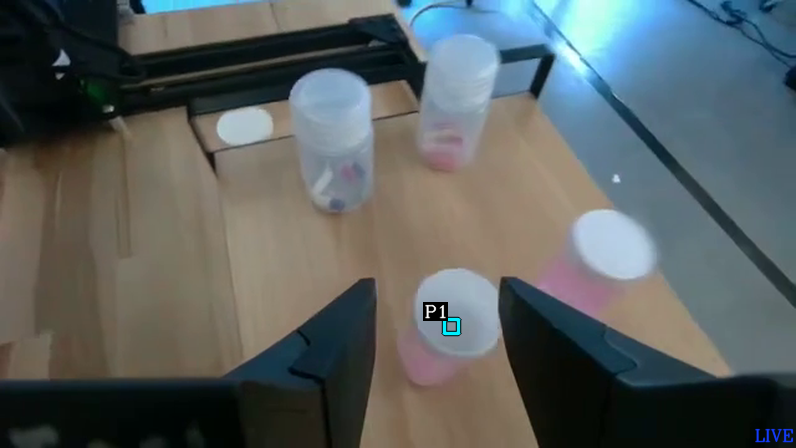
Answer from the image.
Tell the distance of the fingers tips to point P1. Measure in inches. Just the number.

0.4

